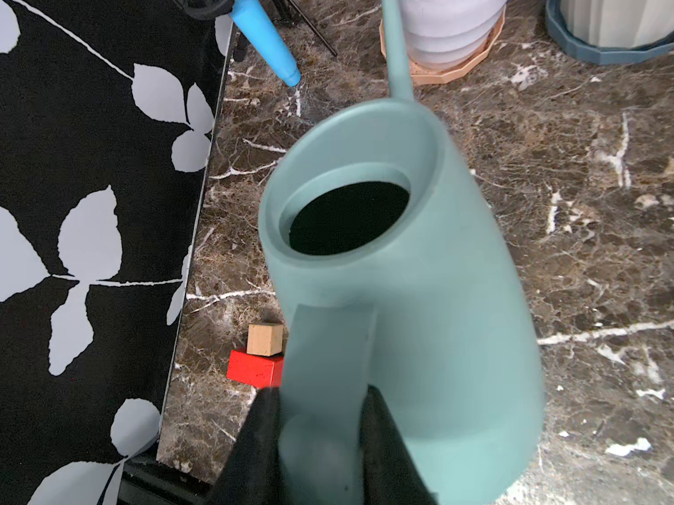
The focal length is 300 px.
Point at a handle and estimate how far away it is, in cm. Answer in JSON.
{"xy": [310, 453], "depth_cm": 6.8}
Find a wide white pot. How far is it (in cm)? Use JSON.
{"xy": [448, 22], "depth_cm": 27.2}
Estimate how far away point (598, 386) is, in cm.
25.5
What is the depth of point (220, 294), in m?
0.40
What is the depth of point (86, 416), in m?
0.35
